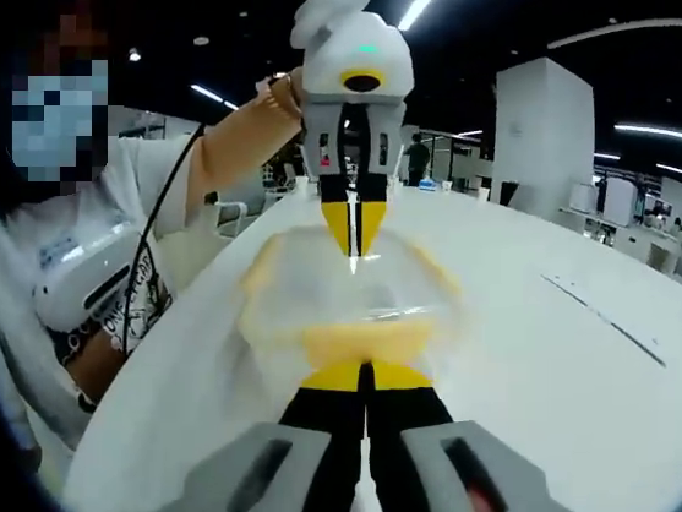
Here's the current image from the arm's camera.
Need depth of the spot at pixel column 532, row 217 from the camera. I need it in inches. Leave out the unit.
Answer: 39
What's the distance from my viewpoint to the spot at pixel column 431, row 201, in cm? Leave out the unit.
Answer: 122
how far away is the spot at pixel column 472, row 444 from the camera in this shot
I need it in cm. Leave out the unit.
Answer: 5
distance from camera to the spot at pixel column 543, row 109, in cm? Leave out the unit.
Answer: 184
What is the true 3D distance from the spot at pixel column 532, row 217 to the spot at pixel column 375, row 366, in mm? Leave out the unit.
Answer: 1296
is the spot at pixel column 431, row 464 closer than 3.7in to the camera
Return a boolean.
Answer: true
